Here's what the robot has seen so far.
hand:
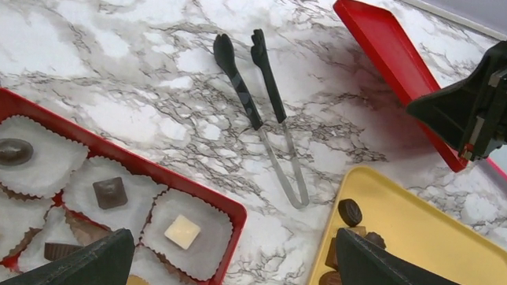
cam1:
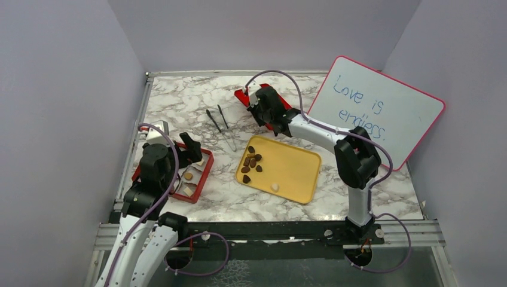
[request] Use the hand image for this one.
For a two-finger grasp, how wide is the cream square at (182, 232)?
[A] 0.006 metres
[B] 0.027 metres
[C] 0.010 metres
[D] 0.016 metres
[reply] [B]
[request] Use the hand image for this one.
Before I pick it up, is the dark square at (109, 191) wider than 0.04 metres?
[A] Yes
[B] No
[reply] [B]
